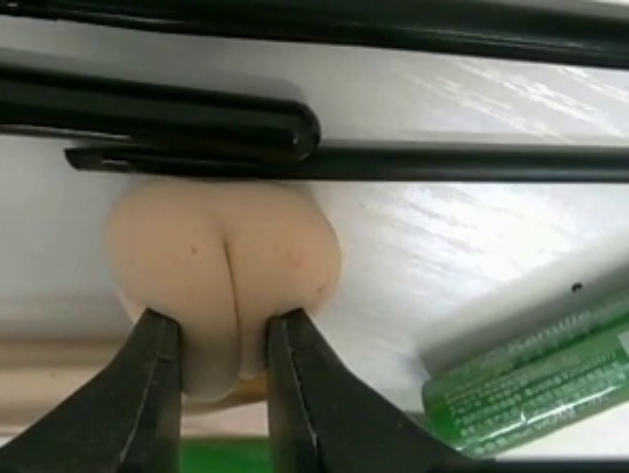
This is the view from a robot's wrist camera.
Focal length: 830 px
d_depth(the spot at (608,398), the spot at (264,286))	1 inch
camera-to-spot at (330,307) distance	7 inches
Euclidean distance the spot at (127,68) to the spot at (264,286)	2 inches
closer: the spot at (60,368) or the spot at (376,91)	the spot at (376,91)
